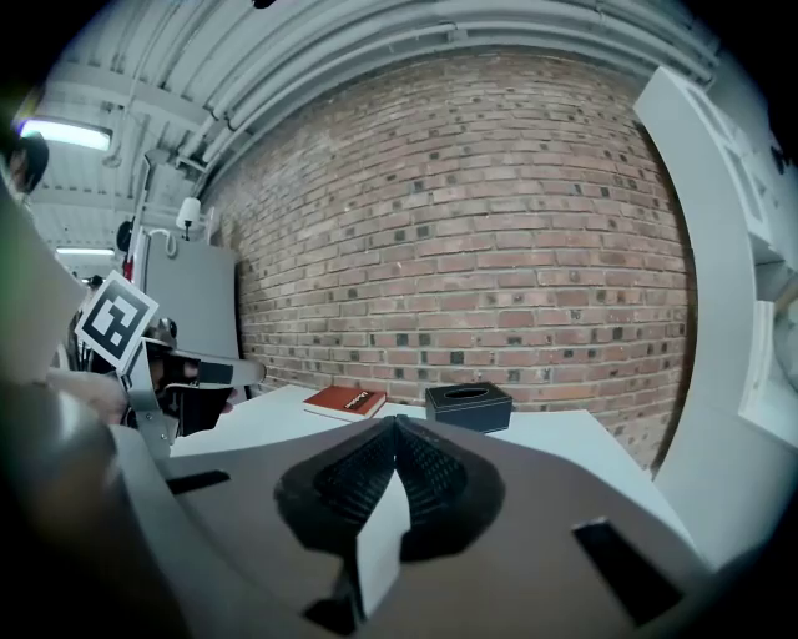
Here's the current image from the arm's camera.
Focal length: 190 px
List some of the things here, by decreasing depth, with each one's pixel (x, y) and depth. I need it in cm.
red book: [344, 403], 55.6 cm
black tissue box: [481, 407], 39.7 cm

